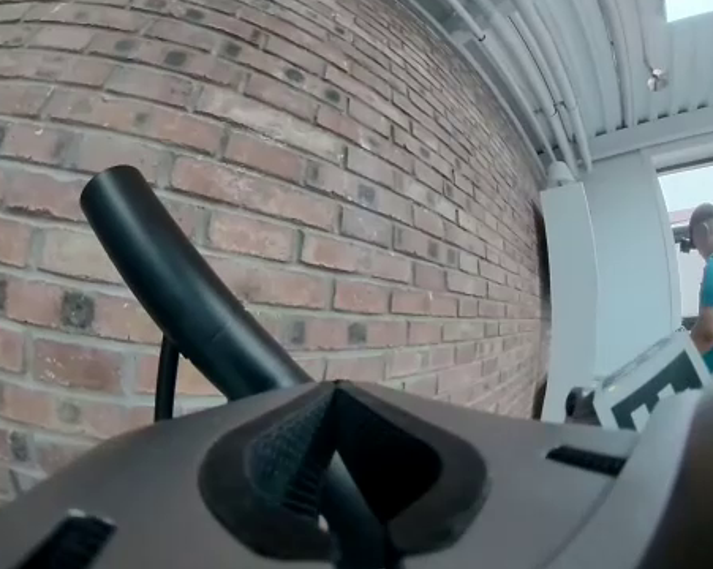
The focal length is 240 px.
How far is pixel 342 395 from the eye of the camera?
0.098 m

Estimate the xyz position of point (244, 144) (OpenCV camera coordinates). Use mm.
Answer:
(-147, -187, 266)

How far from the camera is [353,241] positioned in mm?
378

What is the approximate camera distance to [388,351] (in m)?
0.419

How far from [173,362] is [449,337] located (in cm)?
55.3

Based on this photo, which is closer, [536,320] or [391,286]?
[391,286]

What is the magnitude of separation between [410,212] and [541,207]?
1759 millimetres

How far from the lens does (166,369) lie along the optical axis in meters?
0.109

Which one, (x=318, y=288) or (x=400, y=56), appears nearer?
(x=318, y=288)

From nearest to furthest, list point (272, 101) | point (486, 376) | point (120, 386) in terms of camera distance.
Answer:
point (120, 386) < point (272, 101) < point (486, 376)

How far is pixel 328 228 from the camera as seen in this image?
0.347 metres

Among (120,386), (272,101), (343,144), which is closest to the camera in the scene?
(120,386)

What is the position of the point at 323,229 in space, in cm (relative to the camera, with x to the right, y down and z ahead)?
(-4.9, -8.1, 34.3)

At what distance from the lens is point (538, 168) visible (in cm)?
180.6

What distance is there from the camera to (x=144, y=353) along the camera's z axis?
19.4cm

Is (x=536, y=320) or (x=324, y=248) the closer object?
(x=324, y=248)

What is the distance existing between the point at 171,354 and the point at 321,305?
0.232 metres

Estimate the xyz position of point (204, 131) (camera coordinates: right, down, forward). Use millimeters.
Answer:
(-189, -193, 232)

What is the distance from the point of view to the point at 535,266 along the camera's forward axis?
120.3cm

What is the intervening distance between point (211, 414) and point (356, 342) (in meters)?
0.312

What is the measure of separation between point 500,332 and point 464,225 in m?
0.418

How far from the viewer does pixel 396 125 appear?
0.469 m

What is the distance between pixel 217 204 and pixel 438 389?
561 millimetres
